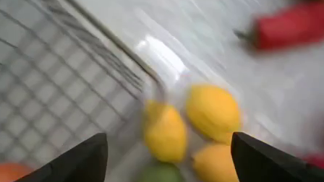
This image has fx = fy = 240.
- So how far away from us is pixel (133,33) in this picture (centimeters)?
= 29.0
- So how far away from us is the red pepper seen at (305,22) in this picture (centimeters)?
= 26.2
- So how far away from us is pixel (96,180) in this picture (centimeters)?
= 8.7
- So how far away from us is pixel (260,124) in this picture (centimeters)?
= 27.9
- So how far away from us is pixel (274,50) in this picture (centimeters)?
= 28.3
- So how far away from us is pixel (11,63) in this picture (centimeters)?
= 28.8
